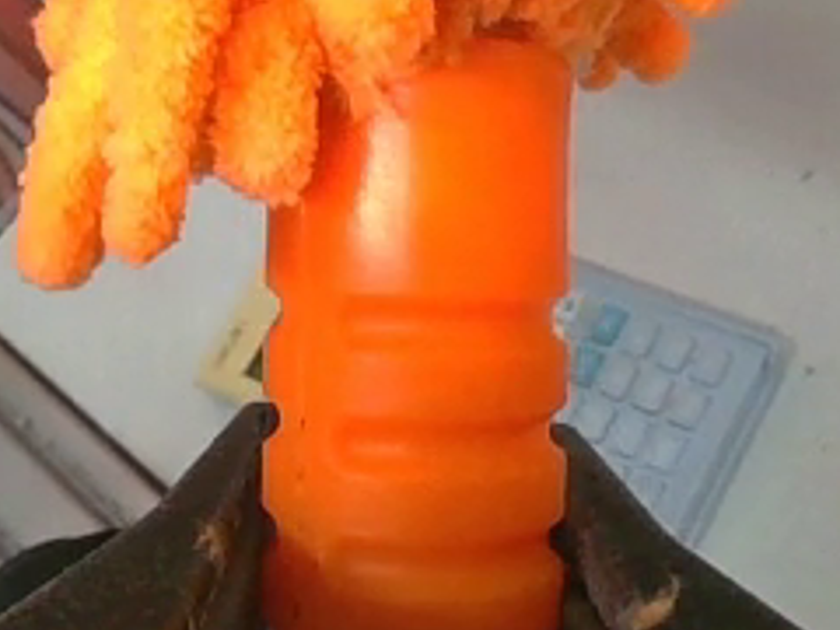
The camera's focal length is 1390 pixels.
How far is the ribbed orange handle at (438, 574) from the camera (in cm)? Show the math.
Physical span ~ 2.2 cm
Edge pixels: (271, 571), (562, 577)
Span in pixels = sqrt((562 - 271)**2 + (577 - 571)**2) = 291 px
Distance = focal length * physical span / span in pixels = 1390 * 2.2 / 291 = 10.5 cm
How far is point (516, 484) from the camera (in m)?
0.106
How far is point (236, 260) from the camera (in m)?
0.457
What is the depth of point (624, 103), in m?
0.428
